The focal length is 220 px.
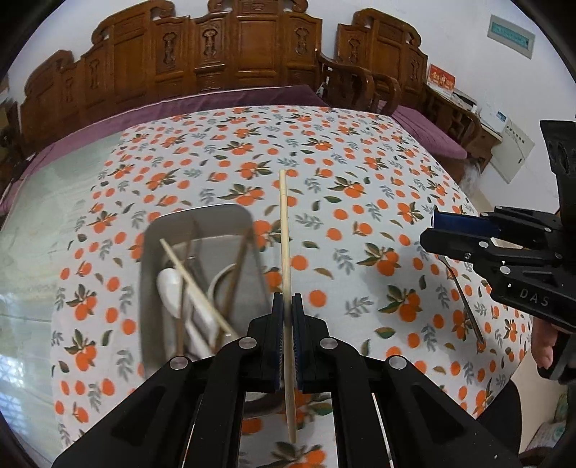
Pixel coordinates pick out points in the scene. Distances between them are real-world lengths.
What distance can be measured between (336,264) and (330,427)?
191mm

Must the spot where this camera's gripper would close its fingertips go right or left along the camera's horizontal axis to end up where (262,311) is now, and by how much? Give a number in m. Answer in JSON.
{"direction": "left", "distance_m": 0.026}

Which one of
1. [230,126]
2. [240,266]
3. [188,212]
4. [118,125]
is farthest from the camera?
[118,125]

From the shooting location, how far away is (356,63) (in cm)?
94.3

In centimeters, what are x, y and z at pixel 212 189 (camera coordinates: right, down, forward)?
(-11.6, -8.6, 32.2)

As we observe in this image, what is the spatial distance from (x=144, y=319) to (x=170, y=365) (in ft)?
0.447

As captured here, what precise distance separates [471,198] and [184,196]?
2011 mm

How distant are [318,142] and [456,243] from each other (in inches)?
15.25

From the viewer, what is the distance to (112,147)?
388 millimetres

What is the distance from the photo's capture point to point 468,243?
0.350 ft

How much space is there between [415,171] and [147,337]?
0.558 m

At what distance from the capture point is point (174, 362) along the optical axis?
64 millimetres

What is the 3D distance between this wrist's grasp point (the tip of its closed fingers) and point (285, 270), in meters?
0.020

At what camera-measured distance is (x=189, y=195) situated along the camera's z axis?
0.311 metres

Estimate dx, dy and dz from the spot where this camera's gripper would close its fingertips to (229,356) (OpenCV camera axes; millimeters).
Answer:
(-21, 6, -59)

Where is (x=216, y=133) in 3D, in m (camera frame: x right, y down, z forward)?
(-0.155, -0.243, 0.422)

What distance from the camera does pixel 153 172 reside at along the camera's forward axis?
13.28 inches

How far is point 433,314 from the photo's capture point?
0.786ft

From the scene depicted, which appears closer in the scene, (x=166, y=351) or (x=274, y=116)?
(x=166, y=351)

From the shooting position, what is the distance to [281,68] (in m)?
0.908

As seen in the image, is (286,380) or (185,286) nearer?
(286,380)

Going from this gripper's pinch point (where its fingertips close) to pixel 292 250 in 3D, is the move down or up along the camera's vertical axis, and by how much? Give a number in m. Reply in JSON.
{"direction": "up", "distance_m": 0.028}

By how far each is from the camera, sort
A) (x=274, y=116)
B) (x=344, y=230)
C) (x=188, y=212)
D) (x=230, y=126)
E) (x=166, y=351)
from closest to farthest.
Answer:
1. (x=166, y=351)
2. (x=188, y=212)
3. (x=344, y=230)
4. (x=230, y=126)
5. (x=274, y=116)

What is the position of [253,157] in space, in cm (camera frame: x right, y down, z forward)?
(-6.1, -15.8, 37.8)

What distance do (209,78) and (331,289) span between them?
1.194m

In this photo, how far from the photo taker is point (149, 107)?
0.781m
